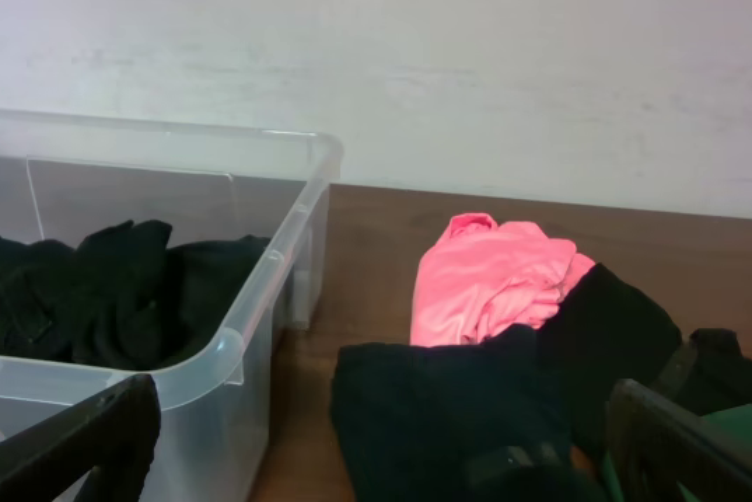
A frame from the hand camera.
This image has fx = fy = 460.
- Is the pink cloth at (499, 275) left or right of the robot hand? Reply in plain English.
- To center on the pink cloth at (499, 275), the arm must translate right.
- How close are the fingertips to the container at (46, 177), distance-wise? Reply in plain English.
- The gap between the jaw tips and the container at (46, 177) is about 43.9 centimeters.
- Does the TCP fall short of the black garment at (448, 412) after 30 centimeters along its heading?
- No.
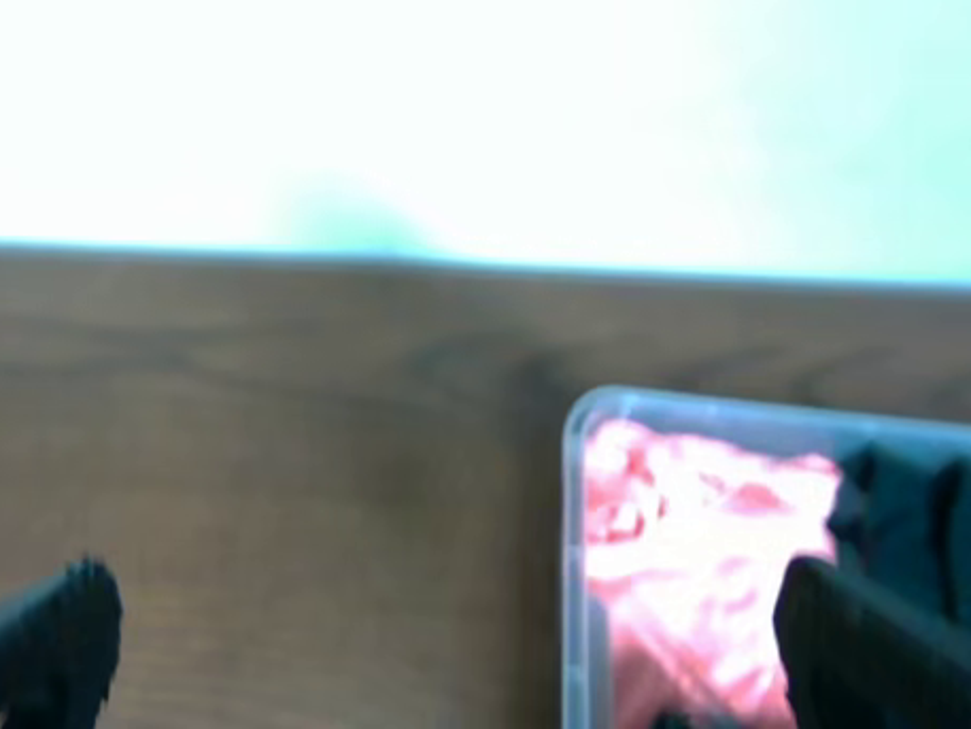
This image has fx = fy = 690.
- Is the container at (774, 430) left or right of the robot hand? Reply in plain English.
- To center on the container at (774, 430), the arm must translate right.
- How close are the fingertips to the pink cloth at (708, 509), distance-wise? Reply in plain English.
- The gap between the jaw tips and the pink cloth at (708, 509) is about 29.7 centimeters.
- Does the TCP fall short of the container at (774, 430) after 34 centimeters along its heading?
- No.
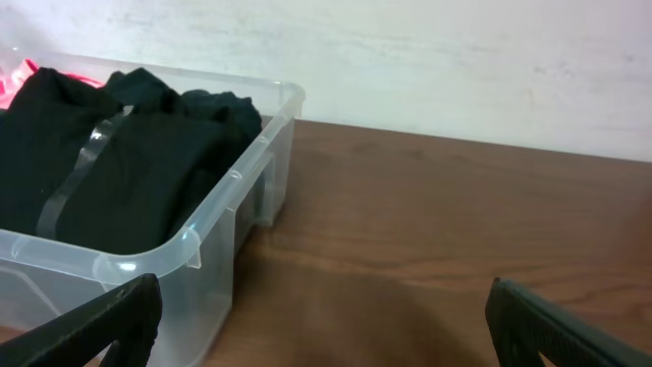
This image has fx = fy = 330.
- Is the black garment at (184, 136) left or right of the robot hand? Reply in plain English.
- To center on the black garment at (184, 136), the arm must translate left.
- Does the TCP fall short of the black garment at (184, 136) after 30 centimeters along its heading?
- No.
